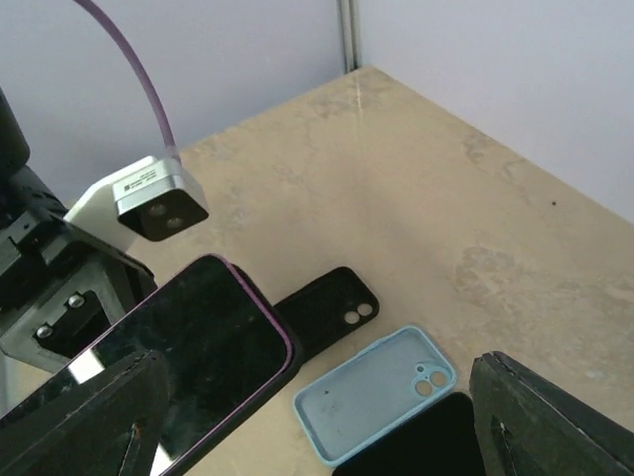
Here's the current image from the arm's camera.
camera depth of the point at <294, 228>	55.5cm
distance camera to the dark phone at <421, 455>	35.6cm
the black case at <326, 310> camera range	46.5cm
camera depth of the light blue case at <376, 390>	40.2cm
